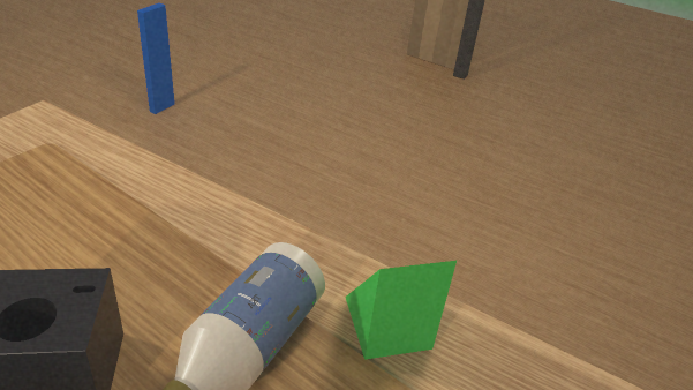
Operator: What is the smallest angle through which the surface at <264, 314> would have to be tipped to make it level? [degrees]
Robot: Approximately 34°.
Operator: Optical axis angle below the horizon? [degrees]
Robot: Approximately 38°.
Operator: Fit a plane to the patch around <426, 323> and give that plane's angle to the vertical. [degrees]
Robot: Approximately 0°.
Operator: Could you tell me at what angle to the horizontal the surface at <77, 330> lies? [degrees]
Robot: Approximately 0°.
